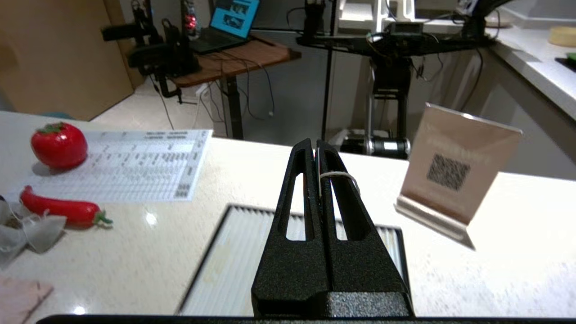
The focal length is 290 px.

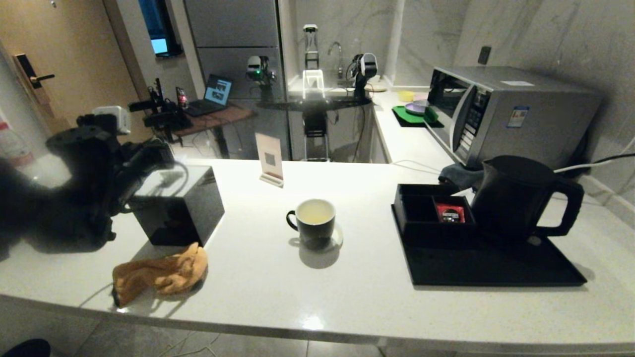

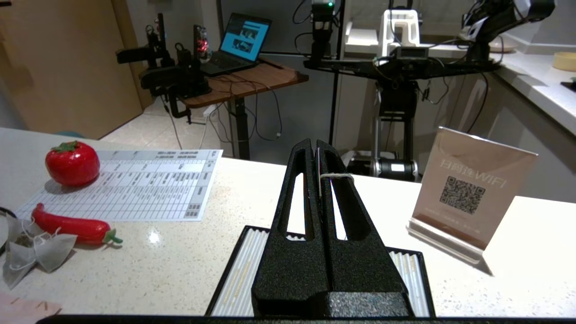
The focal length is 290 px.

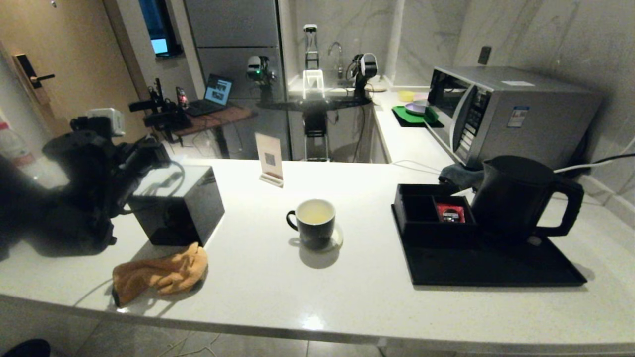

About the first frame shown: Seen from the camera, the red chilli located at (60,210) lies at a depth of 0.39 meters.
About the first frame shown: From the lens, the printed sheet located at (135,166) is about 0.51 meters away.
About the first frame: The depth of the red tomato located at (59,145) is 0.47 meters.
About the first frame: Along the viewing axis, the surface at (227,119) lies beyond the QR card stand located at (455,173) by 1.15 meters.
